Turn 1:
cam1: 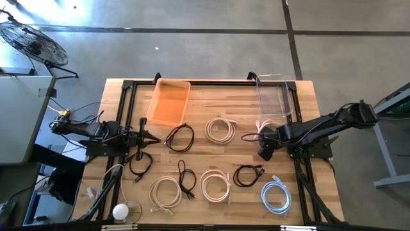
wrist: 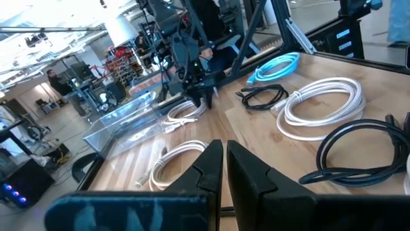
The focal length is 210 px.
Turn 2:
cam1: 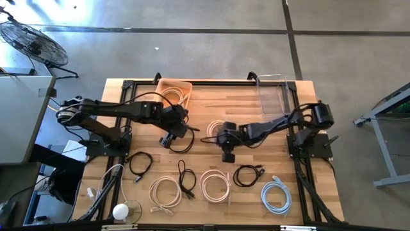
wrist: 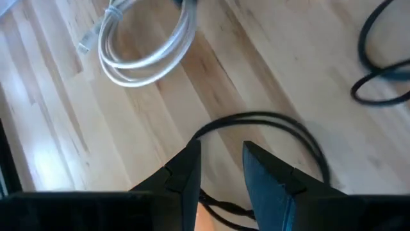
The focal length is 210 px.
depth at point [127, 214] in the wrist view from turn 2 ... 3.5 cm
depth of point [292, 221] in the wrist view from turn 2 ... 6.2 cm
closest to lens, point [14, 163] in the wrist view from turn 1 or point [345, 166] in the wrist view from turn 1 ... point [345, 166] in the wrist view from turn 1
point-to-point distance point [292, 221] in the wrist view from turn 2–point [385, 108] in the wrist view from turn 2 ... 21.8 cm
